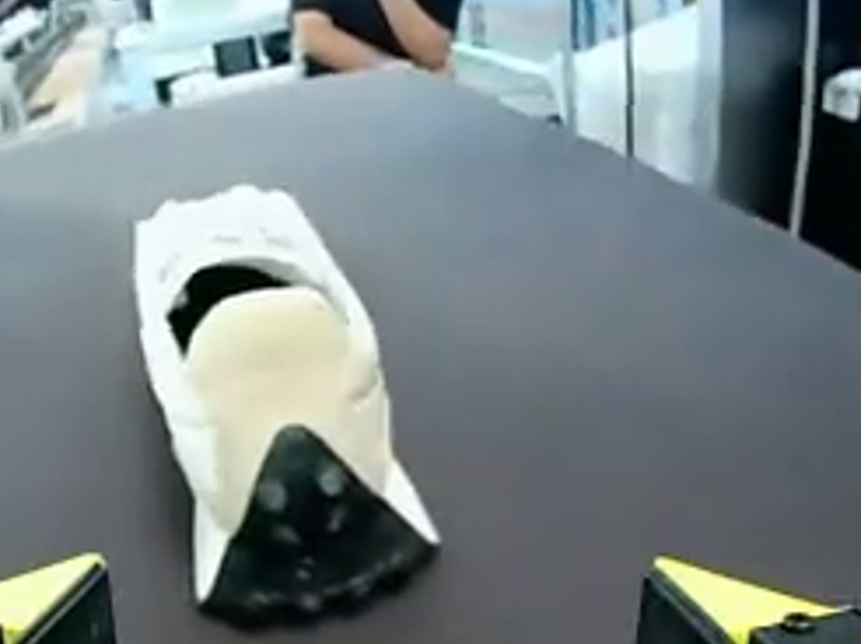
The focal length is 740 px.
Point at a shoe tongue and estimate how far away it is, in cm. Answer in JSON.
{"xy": [274, 362], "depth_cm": 22.1}
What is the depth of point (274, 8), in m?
2.133
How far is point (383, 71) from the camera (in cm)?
114.1
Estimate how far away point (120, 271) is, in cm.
55.5
